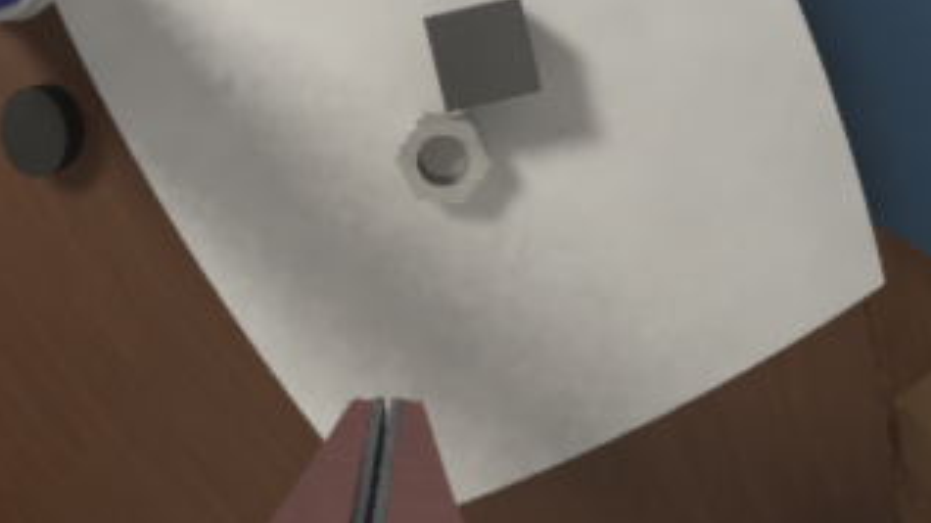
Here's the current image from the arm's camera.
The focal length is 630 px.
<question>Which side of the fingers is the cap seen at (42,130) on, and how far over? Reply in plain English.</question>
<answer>Approximately 21.1 centimeters to the left.</answer>
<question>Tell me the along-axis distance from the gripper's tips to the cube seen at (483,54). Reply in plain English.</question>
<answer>About 17.1 centimeters.</answer>
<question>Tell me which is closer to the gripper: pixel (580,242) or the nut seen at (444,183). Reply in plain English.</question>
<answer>Should be the nut seen at (444,183).</answer>
